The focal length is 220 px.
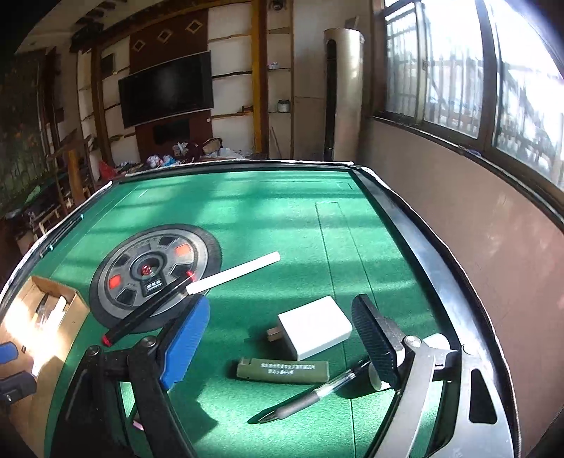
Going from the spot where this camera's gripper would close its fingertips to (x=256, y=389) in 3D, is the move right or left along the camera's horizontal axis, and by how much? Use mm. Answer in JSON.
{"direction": "left", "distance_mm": 23}

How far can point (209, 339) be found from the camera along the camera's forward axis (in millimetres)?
199

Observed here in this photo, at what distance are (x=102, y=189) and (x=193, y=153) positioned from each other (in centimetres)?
181.8

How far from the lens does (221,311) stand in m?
0.228

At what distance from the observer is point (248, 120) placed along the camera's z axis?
213.2cm

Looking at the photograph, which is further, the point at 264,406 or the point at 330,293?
the point at 330,293

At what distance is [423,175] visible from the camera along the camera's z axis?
108.5 cm

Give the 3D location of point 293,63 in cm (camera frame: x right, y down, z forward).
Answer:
(11.8, -171.6, 162.3)

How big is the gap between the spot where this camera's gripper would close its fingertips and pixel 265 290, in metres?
0.130

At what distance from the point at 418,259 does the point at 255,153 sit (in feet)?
7.459

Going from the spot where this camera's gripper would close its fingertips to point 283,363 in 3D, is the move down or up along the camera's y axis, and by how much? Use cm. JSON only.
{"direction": "down", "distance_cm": 7.4}

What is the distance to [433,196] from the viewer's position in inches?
39.76

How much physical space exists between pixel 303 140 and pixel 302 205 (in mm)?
1940

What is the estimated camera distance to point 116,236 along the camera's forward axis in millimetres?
351

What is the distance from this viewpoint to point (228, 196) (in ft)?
1.546

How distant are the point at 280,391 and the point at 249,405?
0.100 ft

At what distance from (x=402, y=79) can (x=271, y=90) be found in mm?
1307

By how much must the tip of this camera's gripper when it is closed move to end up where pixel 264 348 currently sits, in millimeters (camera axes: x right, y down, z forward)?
(-17, 72, 64)

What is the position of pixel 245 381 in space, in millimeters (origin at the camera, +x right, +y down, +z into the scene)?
(-33, 130, 163)

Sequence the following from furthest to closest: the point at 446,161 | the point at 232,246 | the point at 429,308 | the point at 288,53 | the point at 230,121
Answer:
the point at 230,121, the point at 288,53, the point at 446,161, the point at 232,246, the point at 429,308

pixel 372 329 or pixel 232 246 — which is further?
pixel 232 246

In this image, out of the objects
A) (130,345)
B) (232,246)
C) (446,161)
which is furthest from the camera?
(446,161)

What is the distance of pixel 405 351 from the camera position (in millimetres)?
65

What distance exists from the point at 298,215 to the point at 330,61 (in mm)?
1895

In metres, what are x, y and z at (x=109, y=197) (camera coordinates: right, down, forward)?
(-0.550, -0.128, 0.527)

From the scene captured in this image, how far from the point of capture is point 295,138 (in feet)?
6.931

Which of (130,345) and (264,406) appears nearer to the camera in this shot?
(264,406)
